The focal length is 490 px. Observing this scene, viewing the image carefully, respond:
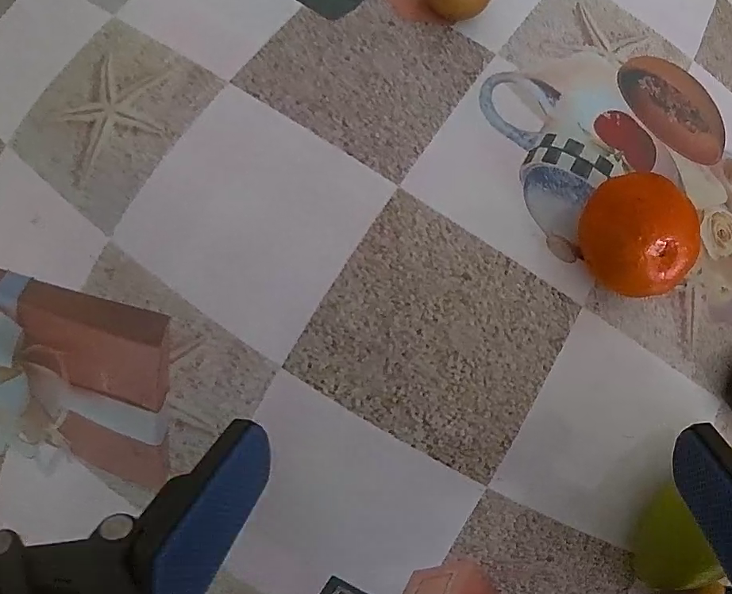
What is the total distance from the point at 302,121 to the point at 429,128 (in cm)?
4.0

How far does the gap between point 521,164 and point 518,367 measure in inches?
2.49

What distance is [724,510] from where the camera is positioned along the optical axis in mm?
70

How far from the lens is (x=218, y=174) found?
13.9cm

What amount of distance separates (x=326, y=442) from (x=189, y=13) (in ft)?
0.494

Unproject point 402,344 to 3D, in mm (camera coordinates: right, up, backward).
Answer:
(10, -13, -134)

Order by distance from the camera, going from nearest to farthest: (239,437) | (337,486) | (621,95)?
(239,437)
(337,486)
(621,95)

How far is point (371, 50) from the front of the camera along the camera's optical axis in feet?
0.481

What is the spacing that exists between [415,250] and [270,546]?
0.311ft

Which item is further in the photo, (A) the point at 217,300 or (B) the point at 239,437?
(A) the point at 217,300

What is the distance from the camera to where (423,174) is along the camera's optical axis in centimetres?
14.1

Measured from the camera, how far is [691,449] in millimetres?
88

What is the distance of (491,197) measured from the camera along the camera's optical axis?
5.56 inches

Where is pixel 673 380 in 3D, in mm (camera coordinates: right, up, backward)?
(99, -29, -135)

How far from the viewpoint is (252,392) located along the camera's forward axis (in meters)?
0.130

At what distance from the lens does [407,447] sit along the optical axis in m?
0.130

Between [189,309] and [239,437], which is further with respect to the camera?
[189,309]

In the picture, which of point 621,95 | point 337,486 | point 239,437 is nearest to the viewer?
point 239,437

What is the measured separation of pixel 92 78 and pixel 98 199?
0.157ft

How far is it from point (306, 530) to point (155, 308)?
2.94 inches

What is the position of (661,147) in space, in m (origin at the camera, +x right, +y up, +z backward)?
(0.105, 0.055, -0.147)

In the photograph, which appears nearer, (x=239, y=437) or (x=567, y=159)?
(x=239, y=437)

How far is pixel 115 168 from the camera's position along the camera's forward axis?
138mm
